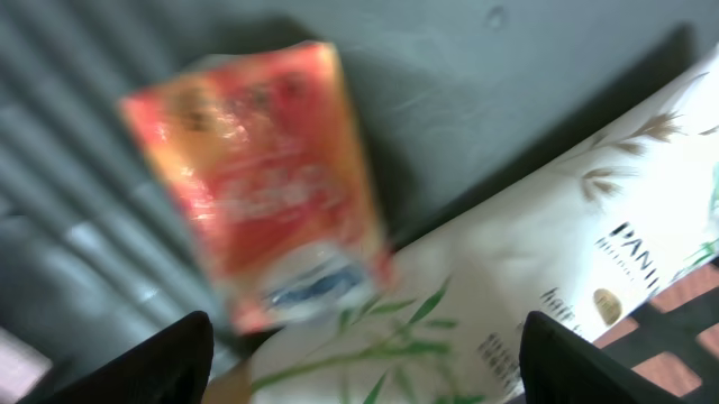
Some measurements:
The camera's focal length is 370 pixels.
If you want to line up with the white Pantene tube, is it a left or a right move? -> Should be right.
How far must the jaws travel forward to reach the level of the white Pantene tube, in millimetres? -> Close to 20 mm.
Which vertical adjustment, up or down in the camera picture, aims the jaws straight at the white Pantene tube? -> Should be up.
